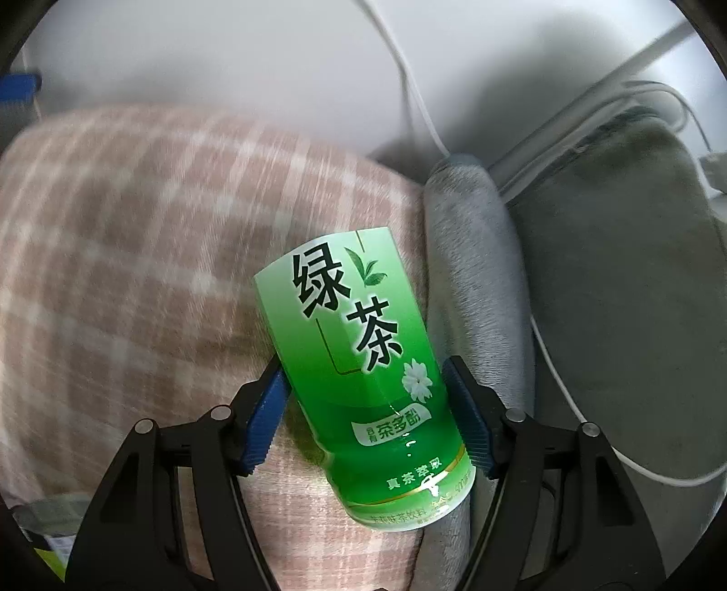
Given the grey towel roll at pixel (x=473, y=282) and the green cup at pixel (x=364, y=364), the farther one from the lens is the grey towel roll.
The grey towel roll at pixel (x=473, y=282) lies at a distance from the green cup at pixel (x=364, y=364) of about 91 mm.
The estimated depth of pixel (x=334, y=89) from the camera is 175 mm.
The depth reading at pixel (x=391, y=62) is 149 mm.
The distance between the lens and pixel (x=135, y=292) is 108 mm.
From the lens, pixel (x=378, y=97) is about 180 mm away.
